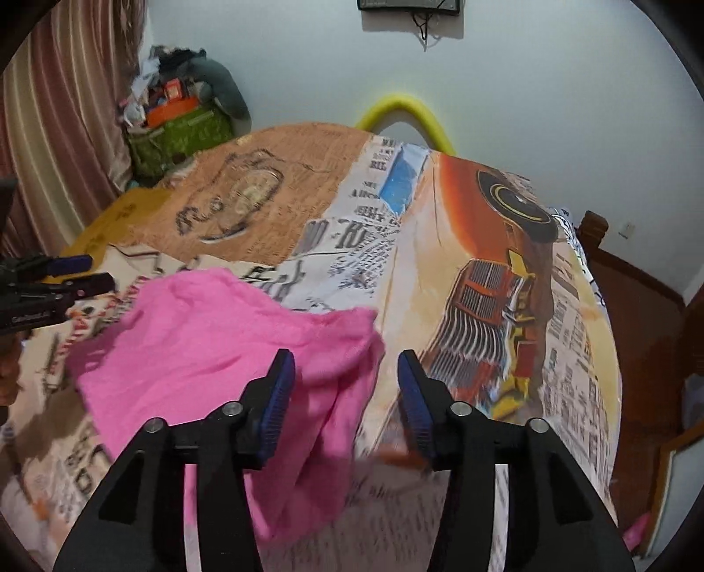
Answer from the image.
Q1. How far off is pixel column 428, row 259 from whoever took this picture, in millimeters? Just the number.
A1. 278

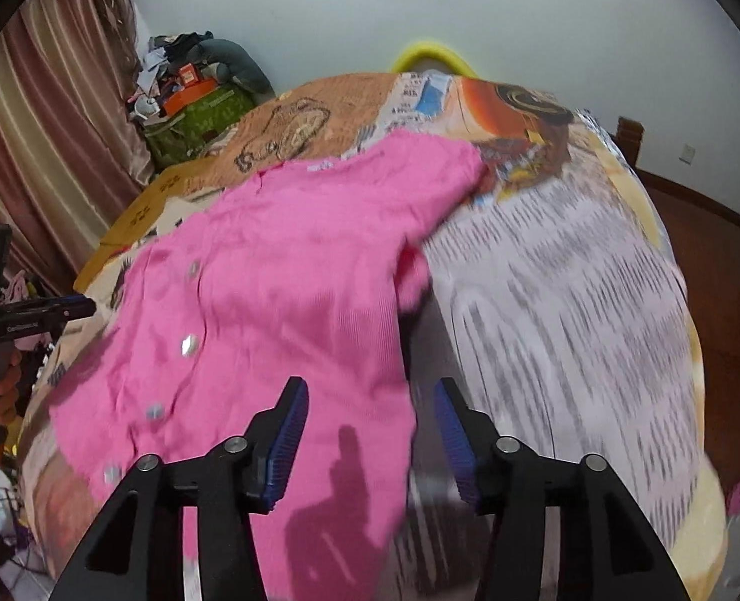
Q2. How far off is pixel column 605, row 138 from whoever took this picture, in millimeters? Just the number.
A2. 381

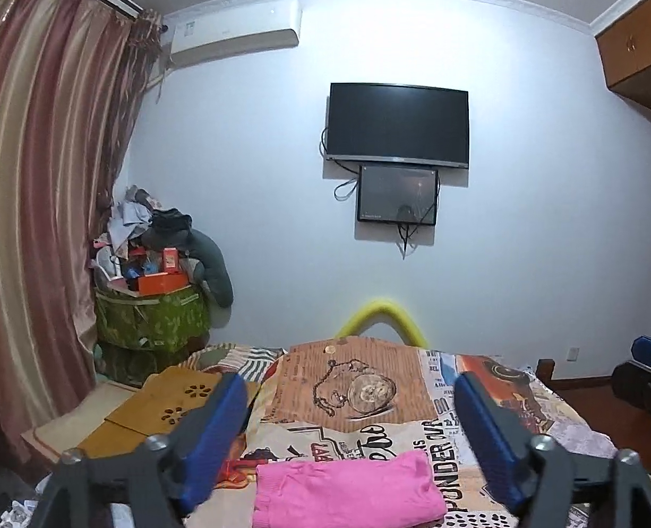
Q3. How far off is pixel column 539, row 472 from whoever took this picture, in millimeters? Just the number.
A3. 59

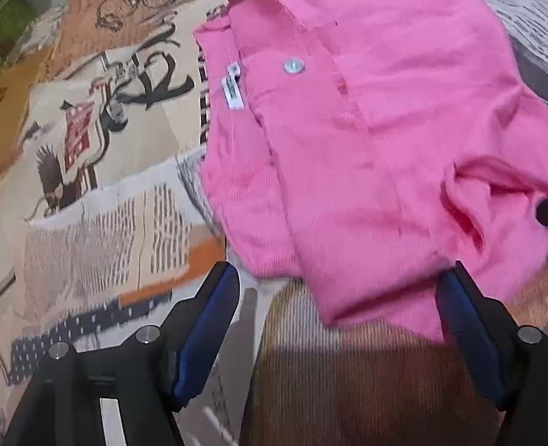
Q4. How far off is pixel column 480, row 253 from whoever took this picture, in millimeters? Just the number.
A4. 128

